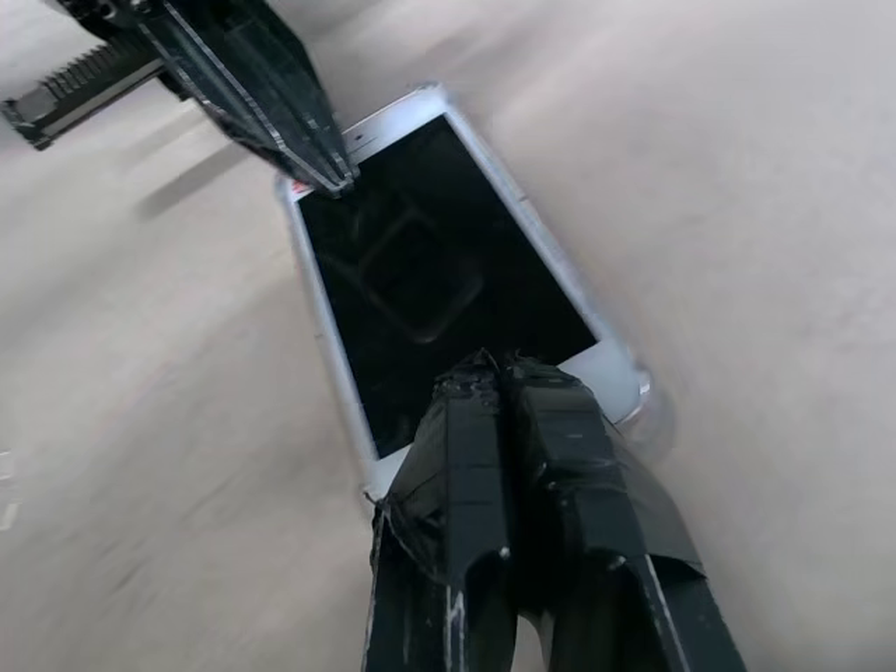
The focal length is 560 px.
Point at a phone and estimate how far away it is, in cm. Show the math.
Position in the image: (434, 265)
Edge pixels: (318, 318), (556, 245)
Size in pixels = sqrt((556 - 318)^2 + (318 - 245)^2) = 249 px
Actual size ≈ 6.0 cm
Distance = focal length * actual size / size in pixels = 560 * 6.0 / 249 = 13.5 cm
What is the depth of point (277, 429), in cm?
12.3
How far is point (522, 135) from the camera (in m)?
0.152
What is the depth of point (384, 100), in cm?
17.3
